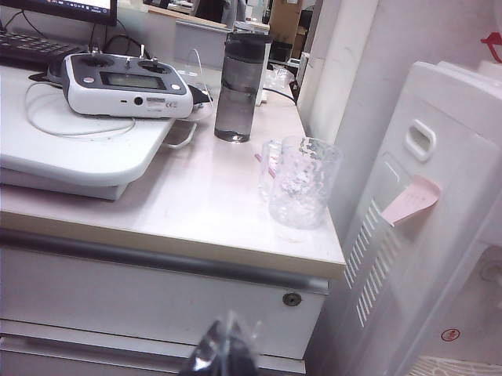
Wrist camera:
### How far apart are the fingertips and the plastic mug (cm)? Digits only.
33.7

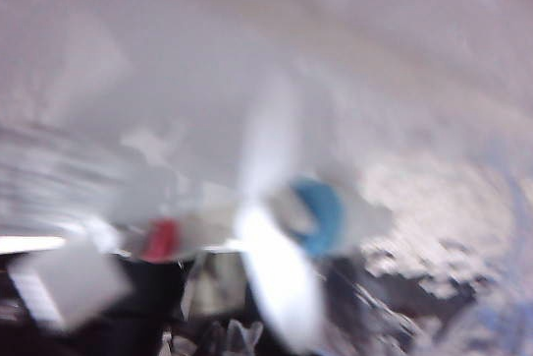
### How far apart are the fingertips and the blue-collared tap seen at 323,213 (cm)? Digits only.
5.3

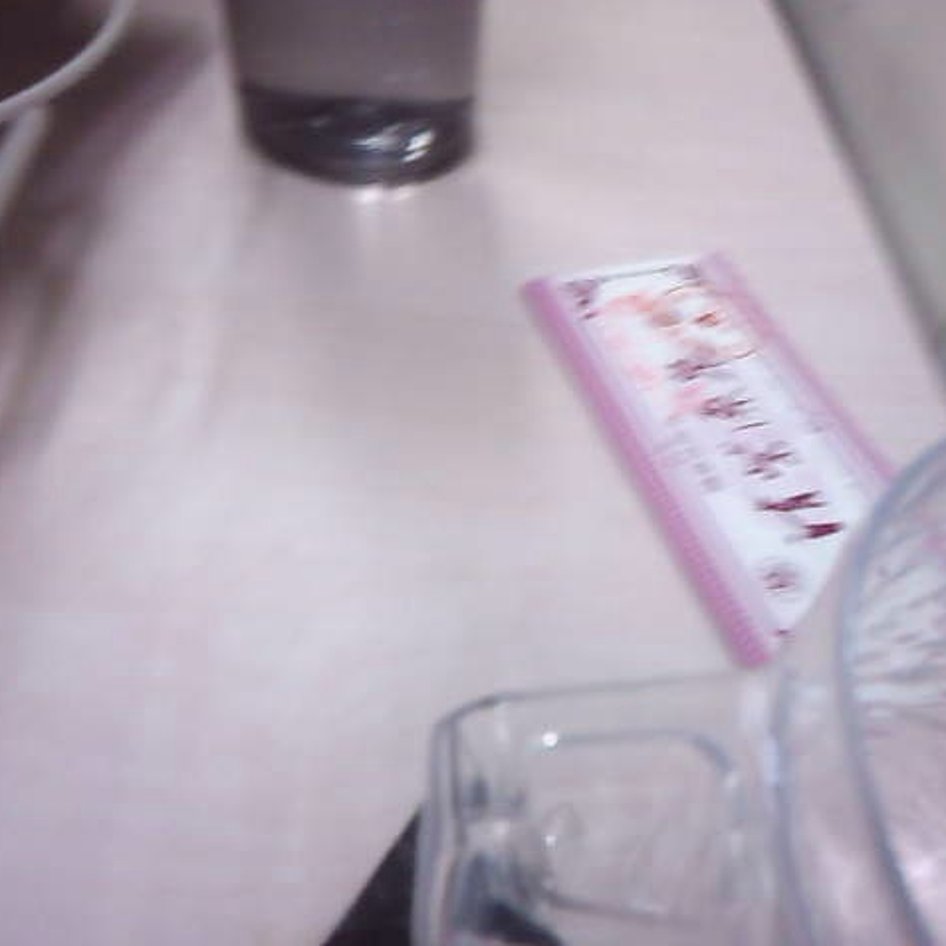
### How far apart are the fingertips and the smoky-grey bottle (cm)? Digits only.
21.0

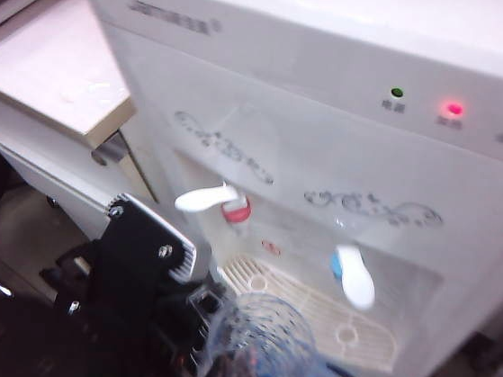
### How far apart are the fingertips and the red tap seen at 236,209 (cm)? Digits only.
24.6

